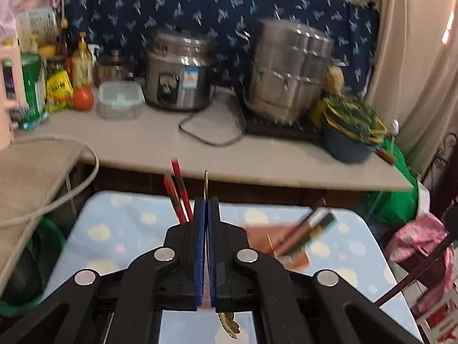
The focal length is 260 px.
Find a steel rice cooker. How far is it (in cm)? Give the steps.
Location: (179, 78)
Edge pixels: (175, 111), (183, 34)
Size in pixels = √((183 − 175)² + (111 − 34)²) = 77 px
Physical size ≈ 25.5 cm
Depth = focal length × physical size ÷ size in pixels = 260 × 25.5 ÷ 77 = 86.1 cm
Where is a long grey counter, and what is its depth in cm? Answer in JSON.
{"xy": [164, 137], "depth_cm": 72.3}
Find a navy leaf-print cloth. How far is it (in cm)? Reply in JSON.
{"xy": [218, 3], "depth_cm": 94.2}
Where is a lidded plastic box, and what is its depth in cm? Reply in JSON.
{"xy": [118, 99], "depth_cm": 74.7}
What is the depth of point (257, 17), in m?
0.97
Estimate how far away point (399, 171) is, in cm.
76.1
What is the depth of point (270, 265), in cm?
7.3
